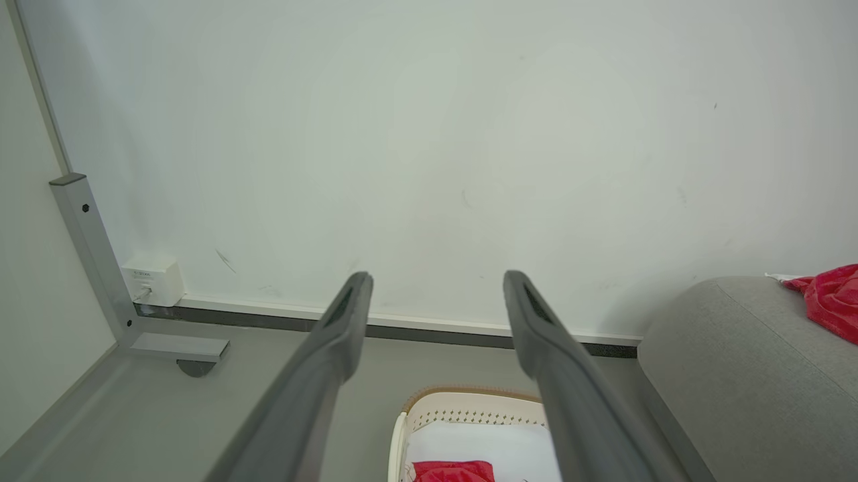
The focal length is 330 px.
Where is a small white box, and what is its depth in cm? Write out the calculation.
Position in the image: (150, 272)
Opposite edges: (153, 254), (153, 304)
Apparent size = 304 − 254 = 50 px
Physical size ≈ 10.5 cm
Distance from the camera = focal length × physical size / apparent size = 330 × 10.5 / 50 = 69.3 cm
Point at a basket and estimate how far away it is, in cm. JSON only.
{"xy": [484, 406], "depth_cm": 52.7}
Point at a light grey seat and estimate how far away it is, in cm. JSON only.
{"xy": [752, 372], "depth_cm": 45.6}
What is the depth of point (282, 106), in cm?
53.7
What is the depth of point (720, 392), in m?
0.493
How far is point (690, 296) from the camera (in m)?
0.597
